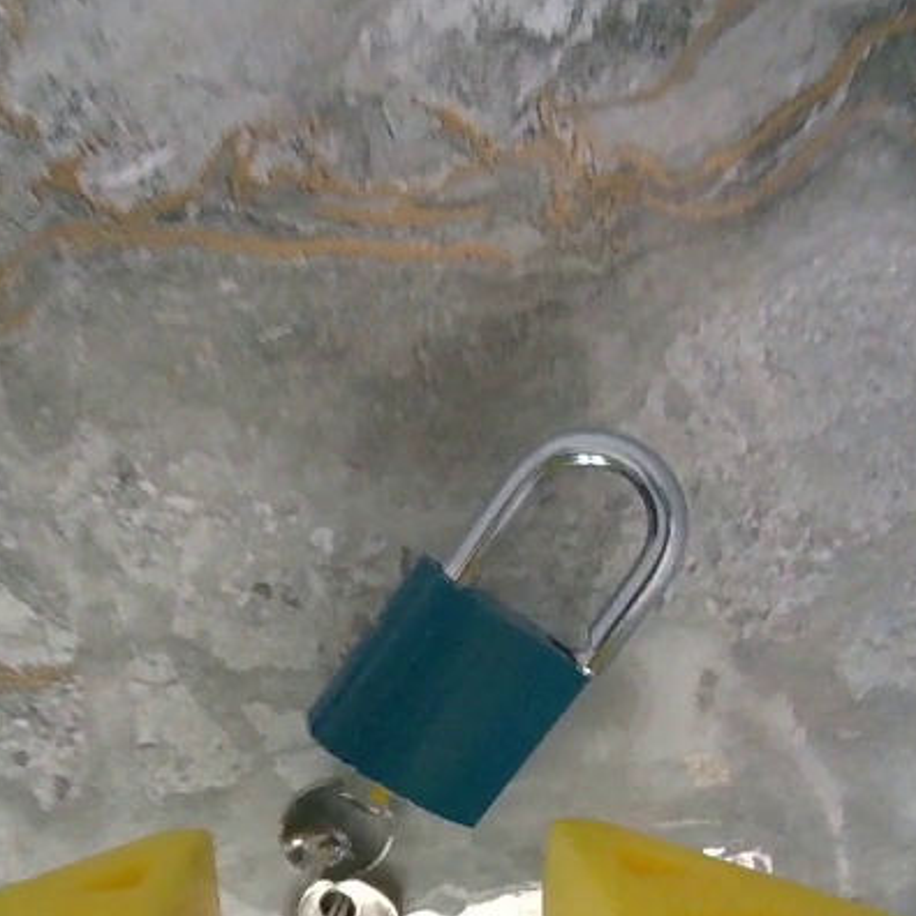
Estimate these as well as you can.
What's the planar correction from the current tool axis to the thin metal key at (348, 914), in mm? left 4 mm, down 23 mm
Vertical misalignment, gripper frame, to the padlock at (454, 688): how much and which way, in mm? up 9 mm
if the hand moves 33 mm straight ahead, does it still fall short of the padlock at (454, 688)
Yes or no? no
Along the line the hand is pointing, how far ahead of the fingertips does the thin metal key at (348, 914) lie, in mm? about 14 mm
